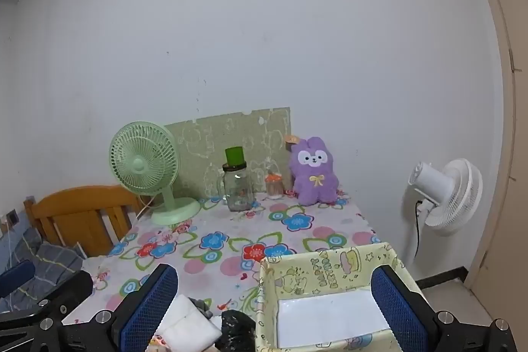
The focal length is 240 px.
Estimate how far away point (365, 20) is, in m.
0.58
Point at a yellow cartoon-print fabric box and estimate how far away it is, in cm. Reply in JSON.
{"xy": [340, 269], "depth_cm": 33.1}
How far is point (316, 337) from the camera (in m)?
0.29
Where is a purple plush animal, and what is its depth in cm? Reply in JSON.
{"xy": [310, 164], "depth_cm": 68.3}
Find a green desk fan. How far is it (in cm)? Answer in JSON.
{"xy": [143, 156], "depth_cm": 53.6}
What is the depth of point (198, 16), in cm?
57.0
